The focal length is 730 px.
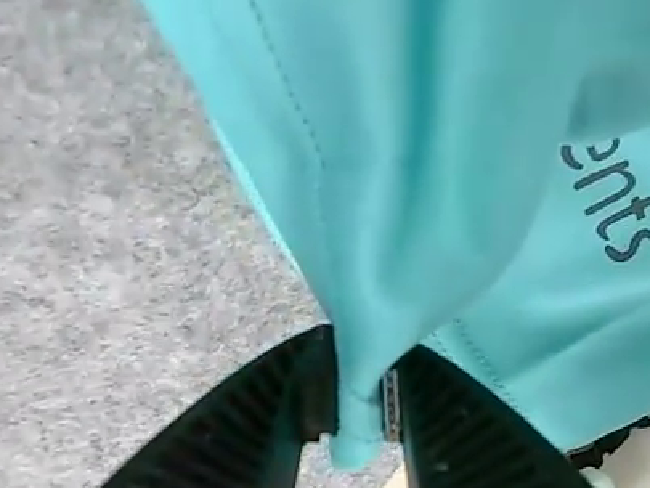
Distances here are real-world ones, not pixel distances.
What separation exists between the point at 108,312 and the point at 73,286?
1.1cm

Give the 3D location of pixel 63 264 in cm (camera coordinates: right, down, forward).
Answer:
(-5.8, 0.4, 16.9)

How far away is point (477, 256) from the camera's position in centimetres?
14.5

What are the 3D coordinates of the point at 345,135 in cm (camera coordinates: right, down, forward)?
(0.4, -2.0, 13.4)

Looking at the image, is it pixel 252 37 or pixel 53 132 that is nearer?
pixel 252 37

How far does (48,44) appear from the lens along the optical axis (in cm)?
13.5

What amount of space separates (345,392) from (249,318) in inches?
2.51

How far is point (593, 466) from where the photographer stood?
23.9 centimetres

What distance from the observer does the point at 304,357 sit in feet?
0.400

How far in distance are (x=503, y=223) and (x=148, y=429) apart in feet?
0.394

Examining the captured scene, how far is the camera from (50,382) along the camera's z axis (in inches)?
7.63

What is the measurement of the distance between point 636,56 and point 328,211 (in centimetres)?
6.5

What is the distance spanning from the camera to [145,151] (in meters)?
0.151

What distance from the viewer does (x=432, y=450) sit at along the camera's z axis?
9.8 centimetres

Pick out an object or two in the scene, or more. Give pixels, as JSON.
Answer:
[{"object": "teal cloth", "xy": [528, 36]}]

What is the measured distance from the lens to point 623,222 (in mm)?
159

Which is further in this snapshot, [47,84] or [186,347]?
[186,347]

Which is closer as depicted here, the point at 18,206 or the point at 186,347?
the point at 18,206
